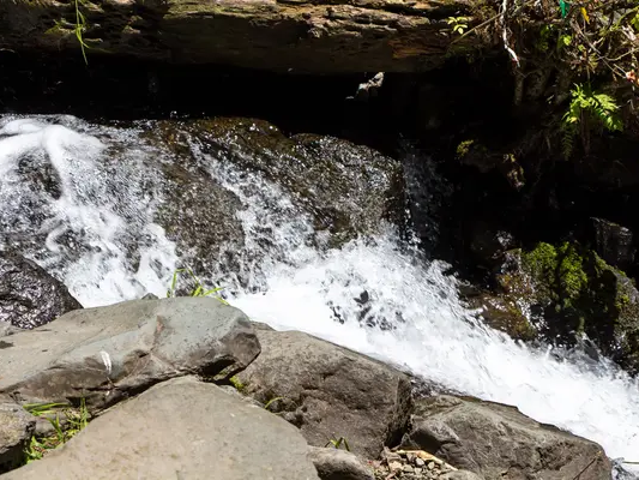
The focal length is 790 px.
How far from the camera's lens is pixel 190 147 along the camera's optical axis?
667cm

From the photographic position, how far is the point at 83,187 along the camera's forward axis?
6061 millimetres

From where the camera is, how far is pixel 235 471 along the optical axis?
2.70 metres

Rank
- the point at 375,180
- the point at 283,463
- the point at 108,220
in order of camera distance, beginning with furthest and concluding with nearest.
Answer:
the point at 375,180, the point at 108,220, the point at 283,463

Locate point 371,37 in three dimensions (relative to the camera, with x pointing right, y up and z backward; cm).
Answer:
(41, 162, -634)

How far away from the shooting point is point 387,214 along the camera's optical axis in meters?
6.88

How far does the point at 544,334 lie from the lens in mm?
6565

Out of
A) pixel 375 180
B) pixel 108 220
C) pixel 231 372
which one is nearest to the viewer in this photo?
pixel 231 372

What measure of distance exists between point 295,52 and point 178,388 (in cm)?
411

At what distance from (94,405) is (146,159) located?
3.51m

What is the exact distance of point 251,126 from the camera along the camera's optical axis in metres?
7.02

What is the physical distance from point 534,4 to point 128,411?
456 centimetres

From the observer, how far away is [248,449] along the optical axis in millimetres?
2805

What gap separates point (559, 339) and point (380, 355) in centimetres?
174

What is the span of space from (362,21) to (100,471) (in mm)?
4513

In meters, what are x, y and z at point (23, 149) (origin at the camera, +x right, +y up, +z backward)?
(-2.34, 0.71, -6.24)

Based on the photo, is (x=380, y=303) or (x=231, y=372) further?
(x=380, y=303)

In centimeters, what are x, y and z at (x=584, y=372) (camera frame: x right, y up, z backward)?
(215, -107, -642)

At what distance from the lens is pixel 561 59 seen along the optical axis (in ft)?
20.3

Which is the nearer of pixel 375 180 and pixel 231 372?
pixel 231 372

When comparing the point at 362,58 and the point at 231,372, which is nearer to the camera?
the point at 231,372

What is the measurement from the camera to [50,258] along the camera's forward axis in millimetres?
5529

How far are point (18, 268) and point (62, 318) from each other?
100 centimetres
